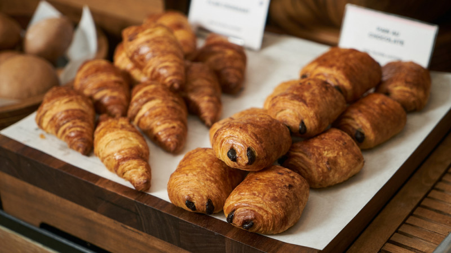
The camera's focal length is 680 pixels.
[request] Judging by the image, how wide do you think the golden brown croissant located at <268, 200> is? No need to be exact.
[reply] 3in
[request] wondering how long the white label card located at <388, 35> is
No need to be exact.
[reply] 5in
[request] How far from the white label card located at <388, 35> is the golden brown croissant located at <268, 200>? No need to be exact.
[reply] 15in
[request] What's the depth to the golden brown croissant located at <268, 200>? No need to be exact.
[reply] 25in
